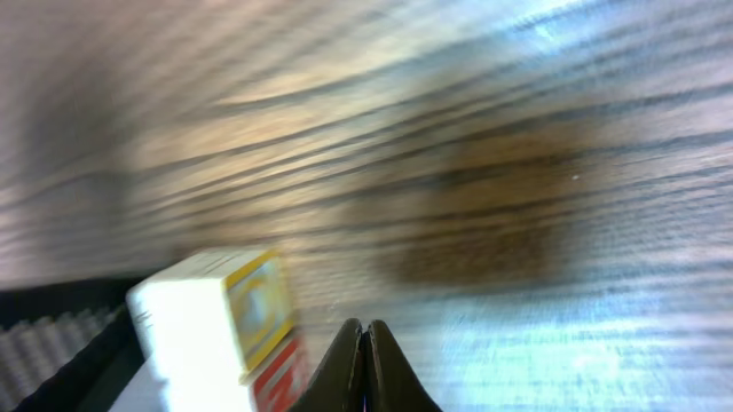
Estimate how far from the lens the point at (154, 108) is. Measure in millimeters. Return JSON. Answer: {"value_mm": 126}
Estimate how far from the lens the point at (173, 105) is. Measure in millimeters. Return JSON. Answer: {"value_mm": 123}
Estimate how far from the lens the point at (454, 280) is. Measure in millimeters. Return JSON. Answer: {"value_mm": 104}
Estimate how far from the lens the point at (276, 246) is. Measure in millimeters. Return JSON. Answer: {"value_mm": 122}
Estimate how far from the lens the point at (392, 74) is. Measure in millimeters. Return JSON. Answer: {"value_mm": 96}
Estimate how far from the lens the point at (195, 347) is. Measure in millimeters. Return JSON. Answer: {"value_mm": 103}
